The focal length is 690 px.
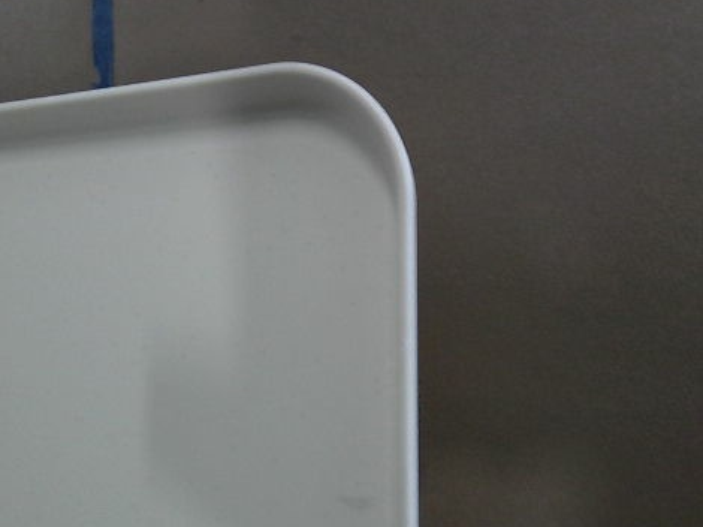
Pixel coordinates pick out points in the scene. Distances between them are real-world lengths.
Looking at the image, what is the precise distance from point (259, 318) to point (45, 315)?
7.3 cm

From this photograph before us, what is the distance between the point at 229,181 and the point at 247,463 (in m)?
0.082

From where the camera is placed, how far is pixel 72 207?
0.727 feet

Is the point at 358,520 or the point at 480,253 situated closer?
the point at 358,520

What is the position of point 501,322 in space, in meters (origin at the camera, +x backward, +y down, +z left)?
(-0.209, 0.018, -0.045)

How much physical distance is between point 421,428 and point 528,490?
0.036 metres

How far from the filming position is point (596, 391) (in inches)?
7.87

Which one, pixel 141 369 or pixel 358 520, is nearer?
pixel 358 520

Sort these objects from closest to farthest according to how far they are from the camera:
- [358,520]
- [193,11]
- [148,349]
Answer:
[358,520]
[148,349]
[193,11]

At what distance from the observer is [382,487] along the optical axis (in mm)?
184

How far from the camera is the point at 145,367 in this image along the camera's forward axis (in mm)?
207

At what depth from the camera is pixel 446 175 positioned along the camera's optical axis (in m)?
0.216

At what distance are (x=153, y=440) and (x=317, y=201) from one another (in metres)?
0.085

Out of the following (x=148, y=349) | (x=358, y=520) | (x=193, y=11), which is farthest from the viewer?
(x=193, y=11)

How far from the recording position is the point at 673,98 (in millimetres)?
194

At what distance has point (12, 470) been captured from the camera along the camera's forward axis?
216 millimetres

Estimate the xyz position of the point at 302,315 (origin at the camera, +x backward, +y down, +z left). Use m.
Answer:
(-0.197, 0.015, 0.014)

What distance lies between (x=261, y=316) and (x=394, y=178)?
0.055 meters

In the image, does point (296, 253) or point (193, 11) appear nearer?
point (296, 253)

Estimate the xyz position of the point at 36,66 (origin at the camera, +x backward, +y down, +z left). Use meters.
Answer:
(-0.273, -0.078, 0.125)

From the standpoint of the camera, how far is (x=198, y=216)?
0.208m

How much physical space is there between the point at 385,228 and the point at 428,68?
0.196 feet

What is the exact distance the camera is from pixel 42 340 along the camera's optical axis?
0.218 m
